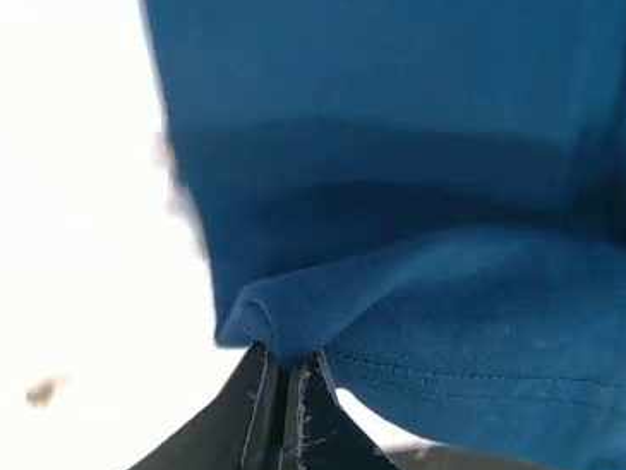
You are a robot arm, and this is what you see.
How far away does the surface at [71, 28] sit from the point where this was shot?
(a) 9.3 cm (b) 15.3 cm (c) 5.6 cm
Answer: (b)
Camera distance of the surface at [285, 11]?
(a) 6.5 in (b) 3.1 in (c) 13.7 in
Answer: (a)
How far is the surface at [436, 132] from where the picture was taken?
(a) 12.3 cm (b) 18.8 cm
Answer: (b)
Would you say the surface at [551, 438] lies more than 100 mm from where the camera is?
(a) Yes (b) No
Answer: (a)
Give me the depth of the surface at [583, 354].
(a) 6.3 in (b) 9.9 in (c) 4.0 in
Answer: (a)
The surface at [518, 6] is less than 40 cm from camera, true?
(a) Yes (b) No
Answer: (a)
